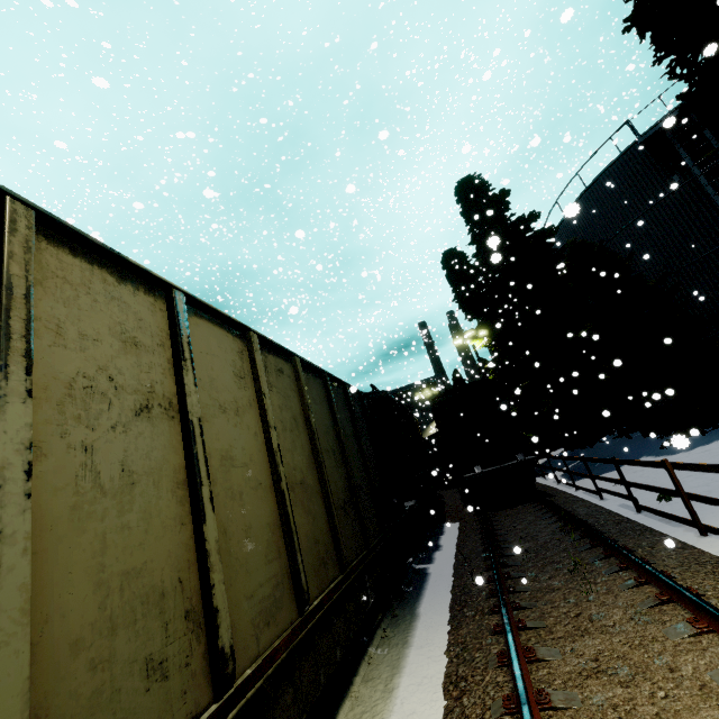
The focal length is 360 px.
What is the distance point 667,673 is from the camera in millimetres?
3371

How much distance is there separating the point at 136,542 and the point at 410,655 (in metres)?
4.77

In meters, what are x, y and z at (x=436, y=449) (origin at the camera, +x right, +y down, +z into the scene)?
(6.04, 7.10, 28.22)

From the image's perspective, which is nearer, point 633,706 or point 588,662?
point 633,706

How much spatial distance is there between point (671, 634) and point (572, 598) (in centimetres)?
156

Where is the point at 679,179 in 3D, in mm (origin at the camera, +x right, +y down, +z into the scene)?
(13635, -7692, 15336)

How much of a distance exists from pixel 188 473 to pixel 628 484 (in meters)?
10.4

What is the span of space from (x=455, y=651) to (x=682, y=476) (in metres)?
8.96

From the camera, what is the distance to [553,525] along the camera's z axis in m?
9.43

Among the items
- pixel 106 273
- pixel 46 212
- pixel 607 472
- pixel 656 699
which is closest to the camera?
pixel 46 212

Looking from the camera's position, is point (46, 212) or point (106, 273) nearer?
point (46, 212)

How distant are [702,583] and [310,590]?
512 centimetres

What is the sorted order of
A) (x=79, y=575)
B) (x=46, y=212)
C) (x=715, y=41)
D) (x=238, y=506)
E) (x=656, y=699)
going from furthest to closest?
(x=715, y=41)
(x=656, y=699)
(x=238, y=506)
(x=46, y=212)
(x=79, y=575)

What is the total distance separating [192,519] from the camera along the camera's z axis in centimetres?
242

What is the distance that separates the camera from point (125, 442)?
2141mm

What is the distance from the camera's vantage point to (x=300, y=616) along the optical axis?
10.4 ft

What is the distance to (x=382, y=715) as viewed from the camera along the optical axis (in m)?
3.91

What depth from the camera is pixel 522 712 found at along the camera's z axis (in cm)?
309

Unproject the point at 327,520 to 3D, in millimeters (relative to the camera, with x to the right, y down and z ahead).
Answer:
(-394, 1985, 4426)

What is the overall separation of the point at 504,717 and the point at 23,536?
4.27 meters

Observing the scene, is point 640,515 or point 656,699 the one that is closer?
point 656,699

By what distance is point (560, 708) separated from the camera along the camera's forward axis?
3.30 meters

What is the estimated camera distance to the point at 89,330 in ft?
7.12
